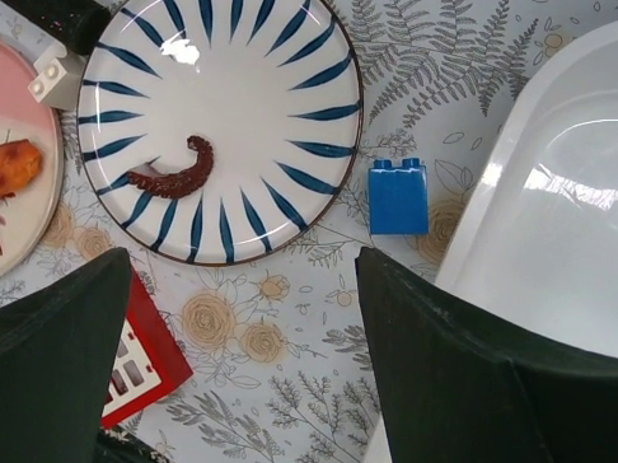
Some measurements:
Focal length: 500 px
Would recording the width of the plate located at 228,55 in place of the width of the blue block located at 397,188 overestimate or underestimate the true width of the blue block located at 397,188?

overestimate

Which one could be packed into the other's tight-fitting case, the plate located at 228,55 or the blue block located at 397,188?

the blue block

